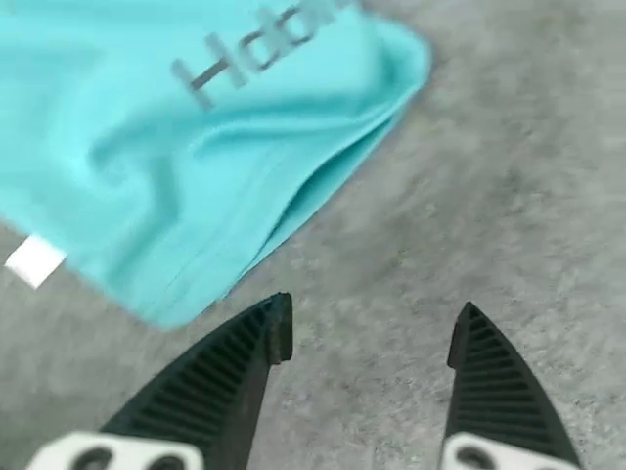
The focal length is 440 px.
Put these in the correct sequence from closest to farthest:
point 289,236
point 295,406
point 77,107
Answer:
point 77,107, point 289,236, point 295,406

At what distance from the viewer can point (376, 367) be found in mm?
222

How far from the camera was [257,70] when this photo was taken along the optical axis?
17.2 centimetres

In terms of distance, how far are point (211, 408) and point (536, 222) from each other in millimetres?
184

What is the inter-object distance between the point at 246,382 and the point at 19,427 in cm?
16.3

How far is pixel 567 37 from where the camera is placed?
0.621ft

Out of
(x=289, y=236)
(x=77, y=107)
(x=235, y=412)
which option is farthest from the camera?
(x=289, y=236)

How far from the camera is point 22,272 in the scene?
0.177m

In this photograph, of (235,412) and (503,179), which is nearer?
(235,412)

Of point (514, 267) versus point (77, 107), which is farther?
point (514, 267)

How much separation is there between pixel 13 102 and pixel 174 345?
114mm

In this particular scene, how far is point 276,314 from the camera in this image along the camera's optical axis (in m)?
0.121

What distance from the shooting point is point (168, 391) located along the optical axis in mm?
89

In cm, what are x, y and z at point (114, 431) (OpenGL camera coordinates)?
(-3.6, -3.4, -7.8)

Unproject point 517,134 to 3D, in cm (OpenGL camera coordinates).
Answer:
(8.8, 4.5, -19.9)

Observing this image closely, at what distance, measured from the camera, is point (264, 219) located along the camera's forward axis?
0.189 m

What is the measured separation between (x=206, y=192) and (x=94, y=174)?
1.66 inches

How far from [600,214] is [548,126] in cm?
5.7

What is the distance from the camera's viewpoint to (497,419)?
82 mm

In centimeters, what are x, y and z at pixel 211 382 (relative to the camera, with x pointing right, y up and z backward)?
(-2.3, -3.1, -9.3)

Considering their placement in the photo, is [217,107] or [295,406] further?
[295,406]

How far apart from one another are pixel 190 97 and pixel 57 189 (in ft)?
0.204

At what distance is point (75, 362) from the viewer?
0.192m
